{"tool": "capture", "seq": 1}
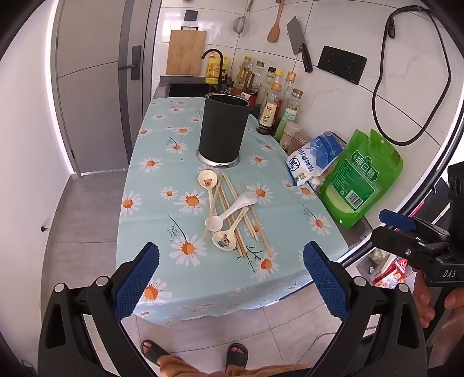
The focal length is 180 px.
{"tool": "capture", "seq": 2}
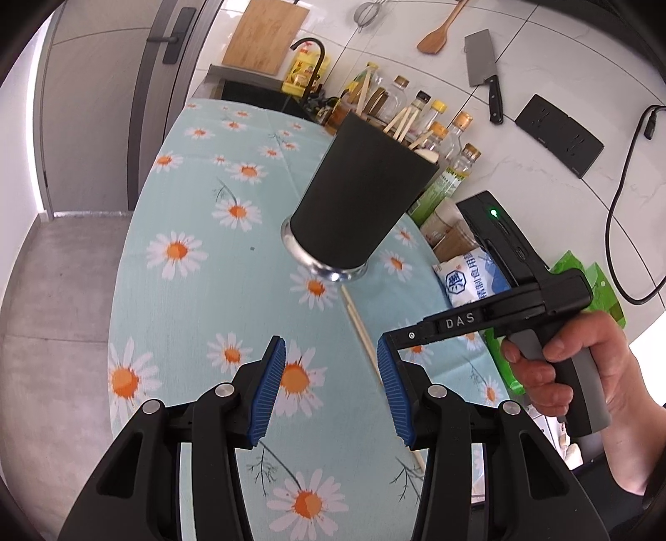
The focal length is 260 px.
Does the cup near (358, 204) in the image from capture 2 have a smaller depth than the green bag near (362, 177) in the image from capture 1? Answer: yes
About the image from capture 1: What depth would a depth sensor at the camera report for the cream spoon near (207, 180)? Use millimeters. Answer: around 401 millimetres
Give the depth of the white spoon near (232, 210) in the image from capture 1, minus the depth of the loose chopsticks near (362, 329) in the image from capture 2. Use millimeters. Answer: 73 millimetres
